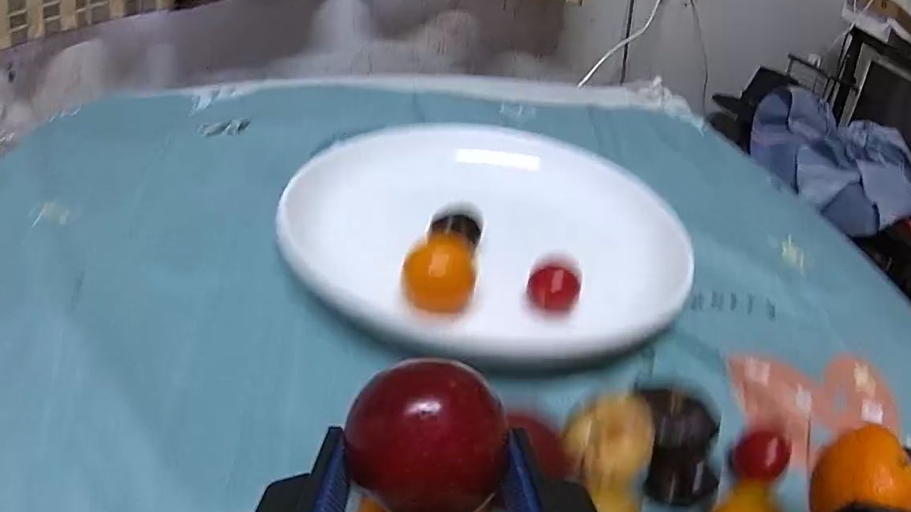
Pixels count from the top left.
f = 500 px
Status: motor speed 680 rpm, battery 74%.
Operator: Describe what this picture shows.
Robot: A gripper holds a dark red, round fruit in front of a white plate with a few small round items on it, on a blue-green cloth with more fruit-like items nearby.
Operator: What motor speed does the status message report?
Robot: The motor speed is 680 rpm.
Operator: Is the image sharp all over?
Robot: No, much of it is blurred.
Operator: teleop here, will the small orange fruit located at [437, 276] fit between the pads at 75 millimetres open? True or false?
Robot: true
